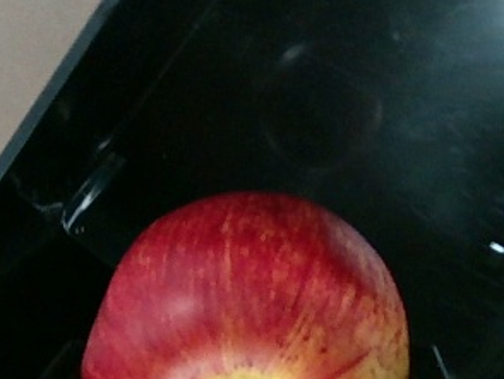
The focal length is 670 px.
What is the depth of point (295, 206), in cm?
15.4
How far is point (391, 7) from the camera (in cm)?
24.8
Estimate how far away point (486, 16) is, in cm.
24.6
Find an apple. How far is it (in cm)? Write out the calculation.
Location: (247, 366)
Opposite edges: (83, 368), (408, 368)
Span in the image = 408 - 83 = 325 px
Real span ~ 6.8 cm
Distance from the camera = focal length * real span / span in the image = 670 * 6.8 / 325 = 14.0 cm
